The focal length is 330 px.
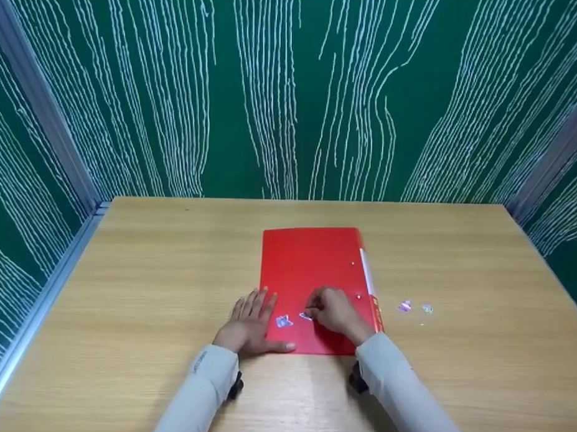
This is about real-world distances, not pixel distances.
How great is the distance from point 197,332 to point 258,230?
302mm

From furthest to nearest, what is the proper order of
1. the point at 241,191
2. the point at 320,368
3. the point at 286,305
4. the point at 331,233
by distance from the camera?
the point at 241,191, the point at 331,233, the point at 286,305, the point at 320,368

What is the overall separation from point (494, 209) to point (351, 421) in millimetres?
716

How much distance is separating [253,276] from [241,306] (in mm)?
88

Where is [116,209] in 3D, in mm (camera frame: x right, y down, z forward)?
(-466, -17, 864)

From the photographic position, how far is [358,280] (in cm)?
71.9

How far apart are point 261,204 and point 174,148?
0.895ft

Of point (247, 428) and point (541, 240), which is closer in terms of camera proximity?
point (247, 428)

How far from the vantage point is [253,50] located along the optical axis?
0.648 m

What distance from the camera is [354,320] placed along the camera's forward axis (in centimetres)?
57.3

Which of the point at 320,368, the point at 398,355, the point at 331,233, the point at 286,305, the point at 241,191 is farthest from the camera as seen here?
the point at 241,191

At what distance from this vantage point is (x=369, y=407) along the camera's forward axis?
1.804ft

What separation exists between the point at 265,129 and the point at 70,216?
0.575 metres

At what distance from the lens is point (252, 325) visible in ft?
1.919

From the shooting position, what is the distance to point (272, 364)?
1.943ft

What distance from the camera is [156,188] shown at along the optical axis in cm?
90.0

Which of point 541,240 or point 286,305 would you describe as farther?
point 541,240

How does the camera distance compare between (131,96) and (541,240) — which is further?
(541,240)

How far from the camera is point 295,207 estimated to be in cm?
91.7

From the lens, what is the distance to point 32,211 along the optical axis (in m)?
0.699

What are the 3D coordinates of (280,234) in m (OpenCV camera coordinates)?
(-0.020, 0.048, 0.828)

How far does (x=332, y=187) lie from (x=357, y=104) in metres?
0.246

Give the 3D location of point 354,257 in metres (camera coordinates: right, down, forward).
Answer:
(0.151, 0.096, 0.764)
